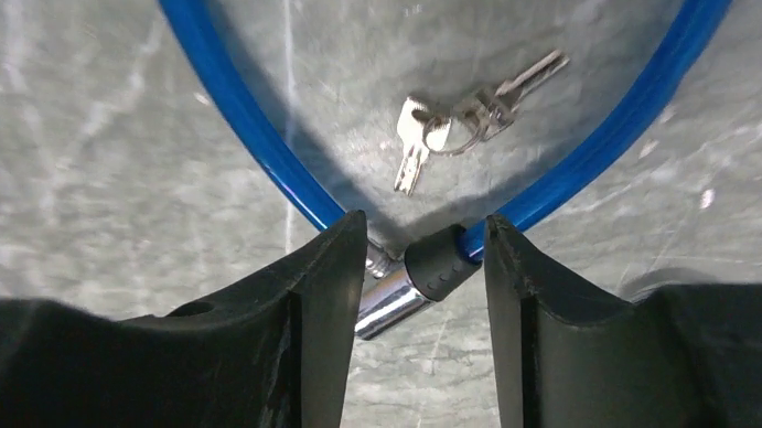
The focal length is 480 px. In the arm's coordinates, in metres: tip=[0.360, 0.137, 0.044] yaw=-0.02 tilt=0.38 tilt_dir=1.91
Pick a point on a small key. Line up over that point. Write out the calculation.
Small key: at (414, 114)
Going straight down, the gripper lands at: (442, 166)
Error right in the picture ≈ -0.009 m
Error up in the picture ≈ 0.022 m
Picture right, in the arm's axes = (cos(yaw), sin(yaw)) = (cos(-0.02), sin(-0.02)) = (1.000, -0.020)
Picture up, in the arm's axes = (-sin(yaw), cos(yaw)) = (0.020, 1.000)
Move = error right × picture right + error up × picture up = -0.009 × (1.000, -0.020) + 0.022 × (0.020, 1.000) = (-0.009, 0.022) m
Target = tip + move = (0.360, 0.137) + (-0.009, 0.022) = (0.351, 0.159) m
Length of the move = √((-0.009)² + 0.022²) = 0.024 m
Already lined up (within 0.02 m)? 0.024 ≥ 0.02, so no
